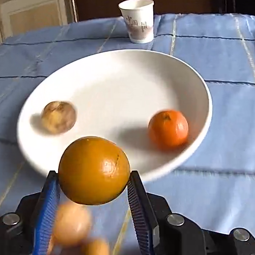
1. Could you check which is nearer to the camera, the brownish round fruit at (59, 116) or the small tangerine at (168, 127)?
The small tangerine.
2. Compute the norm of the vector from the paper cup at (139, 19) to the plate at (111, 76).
Roughly 15.0 cm.
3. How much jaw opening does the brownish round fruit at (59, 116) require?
Roughly 4.7 cm.
